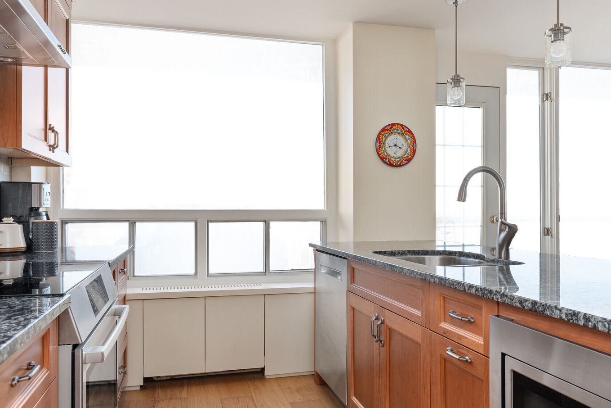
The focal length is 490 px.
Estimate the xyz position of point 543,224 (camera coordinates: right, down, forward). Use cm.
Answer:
(198, 17, 404)

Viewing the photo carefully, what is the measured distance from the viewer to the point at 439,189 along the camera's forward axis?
3.76m

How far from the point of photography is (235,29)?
135 inches

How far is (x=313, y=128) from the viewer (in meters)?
3.61

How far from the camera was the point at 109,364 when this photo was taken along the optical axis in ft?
5.40

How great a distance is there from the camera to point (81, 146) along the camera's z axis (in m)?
3.19

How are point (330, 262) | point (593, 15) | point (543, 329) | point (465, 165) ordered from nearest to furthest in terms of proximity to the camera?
point (543, 329) < point (330, 262) < point (593, 15) < point (465, 165)

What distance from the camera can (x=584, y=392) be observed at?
0.99 m

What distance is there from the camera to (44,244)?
234 centimetres

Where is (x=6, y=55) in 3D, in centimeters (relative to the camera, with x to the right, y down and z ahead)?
(-110, -54, 181)

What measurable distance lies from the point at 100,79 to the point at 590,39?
353 cm

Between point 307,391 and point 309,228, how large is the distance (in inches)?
45.5

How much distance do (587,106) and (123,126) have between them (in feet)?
12.2

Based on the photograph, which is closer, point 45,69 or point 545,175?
point 45,69

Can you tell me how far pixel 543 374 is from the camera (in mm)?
1109

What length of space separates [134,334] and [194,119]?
147 centimetres

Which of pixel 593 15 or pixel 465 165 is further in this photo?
pixel 465 165

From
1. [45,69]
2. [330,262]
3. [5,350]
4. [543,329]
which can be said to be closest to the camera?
[5,350]

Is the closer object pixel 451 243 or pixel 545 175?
pixel 451 243

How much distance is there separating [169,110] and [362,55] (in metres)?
1.37

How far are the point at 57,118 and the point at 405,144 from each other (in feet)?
7.15

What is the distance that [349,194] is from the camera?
3.39 m

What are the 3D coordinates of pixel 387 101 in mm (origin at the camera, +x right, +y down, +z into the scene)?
(573, -710, 3410)
